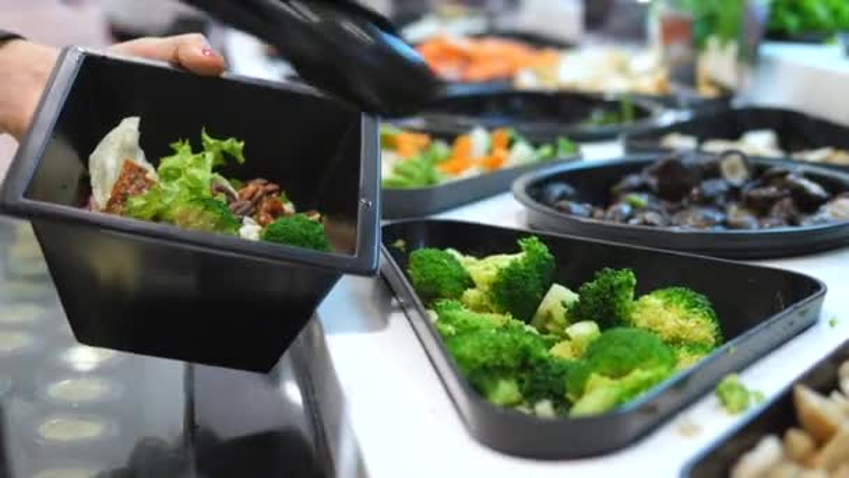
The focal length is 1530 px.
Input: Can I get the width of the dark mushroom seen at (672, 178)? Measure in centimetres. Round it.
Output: 4 cm
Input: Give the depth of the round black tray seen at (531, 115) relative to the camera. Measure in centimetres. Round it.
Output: 166 cm
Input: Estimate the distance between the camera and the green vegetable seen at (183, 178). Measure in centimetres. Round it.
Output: 96 cm
